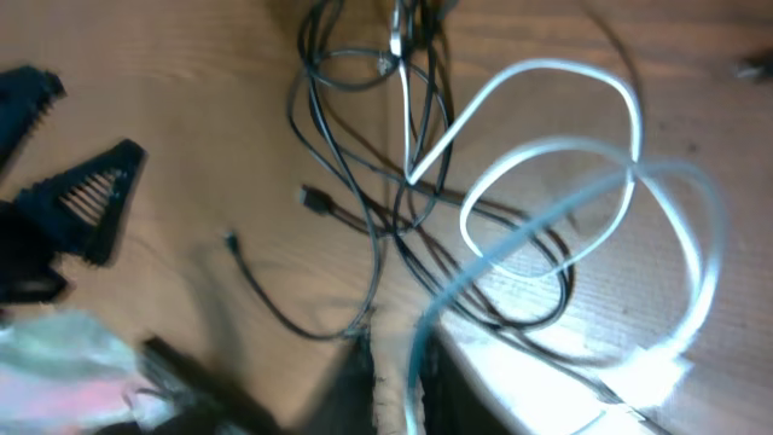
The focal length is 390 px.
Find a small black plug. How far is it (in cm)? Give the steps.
Pixel: (315, 199)
Edge pixels: (301, 193), (333, 209)
Apparent size = √((333 - 301)² + (209 - 193)²) = 36 px
Real size ≈ 3.4 cm
Depth = focal length × real size / apparent size = 390 × 3.4 / 36 = 36.8 cm
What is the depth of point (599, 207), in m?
0.225
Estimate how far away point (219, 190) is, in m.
0.449
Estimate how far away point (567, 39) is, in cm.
22.2
